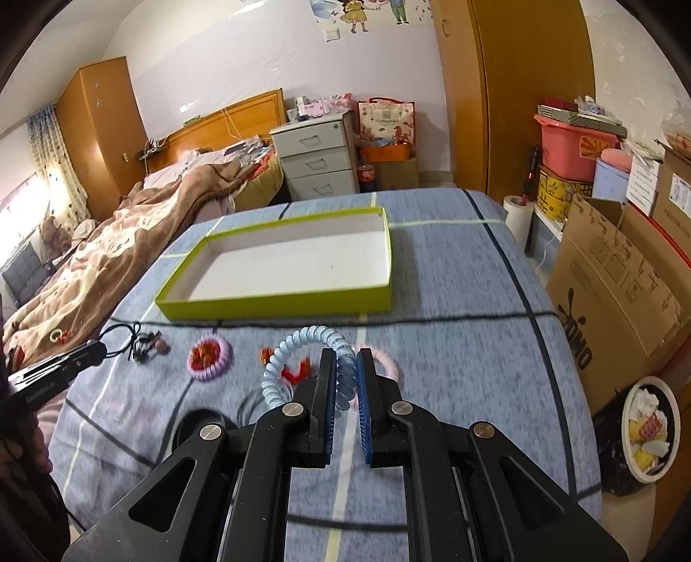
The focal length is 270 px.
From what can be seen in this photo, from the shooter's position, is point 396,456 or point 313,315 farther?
point 313,315

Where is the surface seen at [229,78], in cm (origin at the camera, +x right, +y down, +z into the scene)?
(-81.6, -151.7, 132.3)

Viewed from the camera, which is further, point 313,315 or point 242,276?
point 242,276

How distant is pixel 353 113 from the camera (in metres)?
1.350

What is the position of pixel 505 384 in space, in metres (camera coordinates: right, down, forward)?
(0.116, 0.067, 0.157)

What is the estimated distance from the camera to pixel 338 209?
0.400 meters

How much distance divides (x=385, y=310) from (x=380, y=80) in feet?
5.544

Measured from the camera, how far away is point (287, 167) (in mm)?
1309

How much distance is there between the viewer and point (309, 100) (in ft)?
4.640

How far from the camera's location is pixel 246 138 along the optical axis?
153.1cm

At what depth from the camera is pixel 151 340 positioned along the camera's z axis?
247 mm

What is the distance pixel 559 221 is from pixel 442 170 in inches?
41.93

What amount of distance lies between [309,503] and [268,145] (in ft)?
5.899

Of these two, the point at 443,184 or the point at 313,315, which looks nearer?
the point at 313,315

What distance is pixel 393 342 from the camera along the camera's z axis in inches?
8.17

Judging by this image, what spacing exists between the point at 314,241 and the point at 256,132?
162.5cm

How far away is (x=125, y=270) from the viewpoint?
1.915 feet

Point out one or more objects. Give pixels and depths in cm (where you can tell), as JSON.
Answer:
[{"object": "open green box", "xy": [277, 303], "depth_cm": 23.5}, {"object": "purple coil tie", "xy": [210, 358]}, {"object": "bin", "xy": [648, 428]}, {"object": "light blue coil hair tie", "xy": [302, 346]}]
